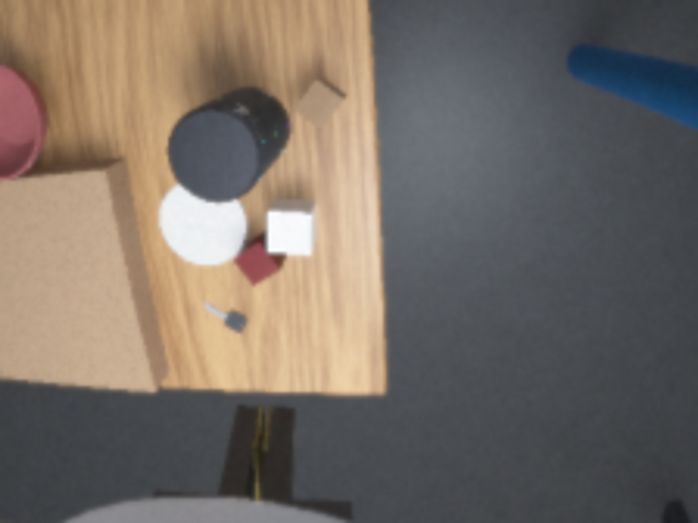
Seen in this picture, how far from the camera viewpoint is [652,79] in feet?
2.448

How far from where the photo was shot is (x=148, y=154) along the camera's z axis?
0.503 meters

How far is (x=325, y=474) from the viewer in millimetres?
1773

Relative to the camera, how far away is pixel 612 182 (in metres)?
1.290

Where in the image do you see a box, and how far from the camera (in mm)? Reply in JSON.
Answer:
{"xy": [60, 275], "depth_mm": 516}

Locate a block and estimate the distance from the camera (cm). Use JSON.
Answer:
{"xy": [319, 101], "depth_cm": 44.4}

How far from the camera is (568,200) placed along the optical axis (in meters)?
1.322

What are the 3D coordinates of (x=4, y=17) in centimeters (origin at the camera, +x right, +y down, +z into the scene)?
(-33.9, -25.1, 45.1)

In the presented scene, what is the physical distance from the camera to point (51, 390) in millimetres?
1750

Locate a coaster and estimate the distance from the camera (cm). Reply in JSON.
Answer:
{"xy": [204, 228], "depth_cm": 52.6}

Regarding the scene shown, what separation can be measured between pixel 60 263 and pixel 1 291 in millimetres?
100

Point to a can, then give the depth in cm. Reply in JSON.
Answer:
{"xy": [229, 144], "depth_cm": 38.1}

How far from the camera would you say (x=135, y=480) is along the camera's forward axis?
189.7cm

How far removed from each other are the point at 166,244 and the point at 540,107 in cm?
100.3

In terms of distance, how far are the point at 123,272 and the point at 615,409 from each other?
5.096 feet

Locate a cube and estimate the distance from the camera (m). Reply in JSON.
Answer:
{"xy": [260, 259], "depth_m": 0.503}

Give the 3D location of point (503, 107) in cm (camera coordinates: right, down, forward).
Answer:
(36.2, -36.1, 124.7)

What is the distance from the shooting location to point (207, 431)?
174.1 centimetres
